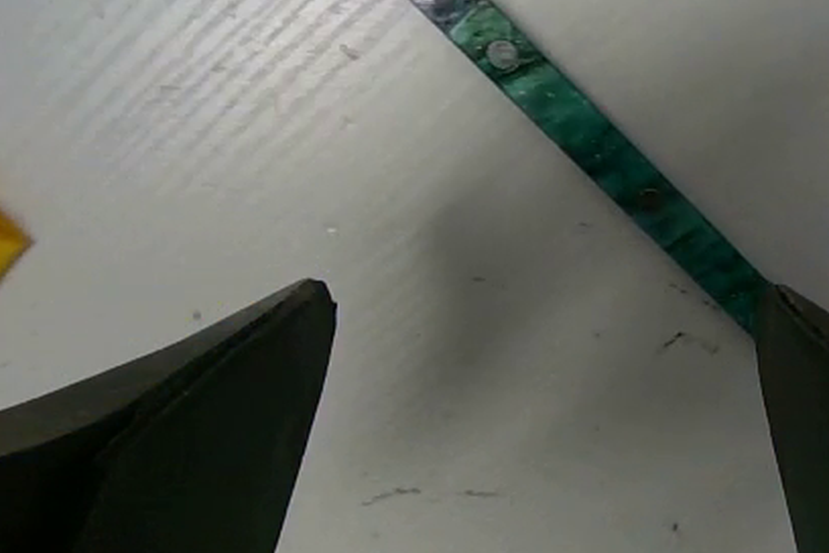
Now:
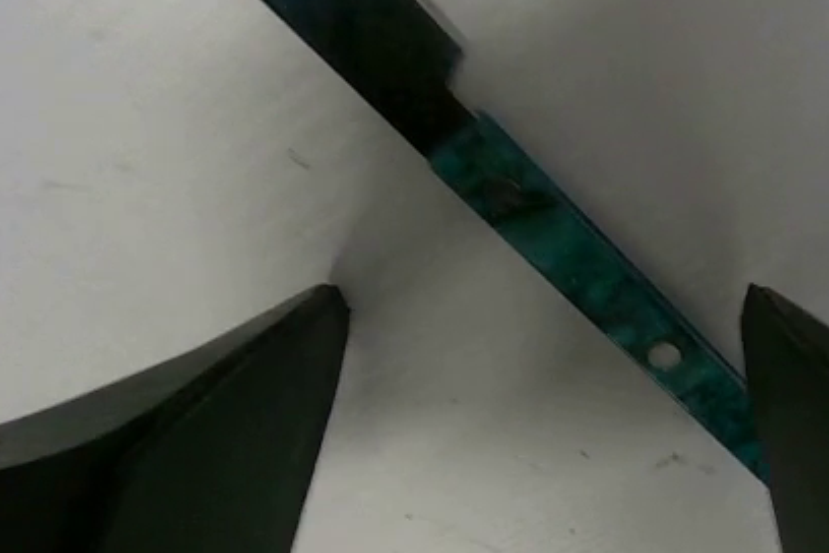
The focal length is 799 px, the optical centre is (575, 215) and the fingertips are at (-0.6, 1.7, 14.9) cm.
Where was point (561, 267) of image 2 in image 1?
[553, 119]
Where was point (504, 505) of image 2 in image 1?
[531, 395]
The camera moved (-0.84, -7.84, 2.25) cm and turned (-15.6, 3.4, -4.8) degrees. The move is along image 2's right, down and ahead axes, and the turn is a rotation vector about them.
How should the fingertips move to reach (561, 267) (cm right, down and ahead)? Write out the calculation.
In image 1: (553, 119)
Lens distortion: small
Without the rotation = (553, 119) rotated by (15.6, -3.4, 4.8) degrees = (520, -119)
Shift in y = -119 - 267 = -386 px
Pixels from centre = -119 - 215 = -334 px
Depth = (focal length · move down - pixels from centre · move ahead) / shift = (799 · (-7.84) - (-334) · 2.25) / (-386) = (-6264.16 - (-751.5)) / (-386) = -5512.66 / (-386) = 14.3 cm
Right of the camera = (x - centre x) · depth / focal length = (561 - 575) · 14.3 / 799 = -0.3 cm
Down from the camera = (y - centre y) · depth / focal length = (267 - 215) · 14.3 / 799 = 0.9 cm
From the fingertips = (right, down, depth) - fingertips = (-0.3, 0.9, 14.3) - (-0.6, 1.7, 14.9) = (0.3, -0.8, -0.6) cm
Between the fingers? yes
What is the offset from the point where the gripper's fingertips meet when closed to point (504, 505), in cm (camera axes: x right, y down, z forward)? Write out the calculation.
In image 1: (531, 395)
Lens distortion: small
Without the rotation = (531, 395) rotated by (15.6, -3.4, 4.8) degrees = (479, 169)
Shift in y = 169 - 505 = -336 px
Pixels from centre = 169 - 215 = -46 px
Depth = (focal length · move down - pixels from centre · move ahead) / shift = (799 · (-7.84) - (-46) · 2.25) / (-336) = (-6264.16 - (-103.5)) / (-336) = -6160.66 / (-336) = 18.3 cm
Right of the camera = (x - centre x) · depth / focal length = (504 - 575) · 18.3 / 799 = -1.6 cm
Down from the camera = (y - centre y) · depth / focal length = (505 - 215) · 18.3 / 799 = 6.6 cm
From the fingertips = (right, down, depth) - fingertips = (-1.6, 6.6, 18.3) - (-0.6, 1.7, 14.9) = (-1.0, 4.9, 3.4) cm
Between the fingers? no
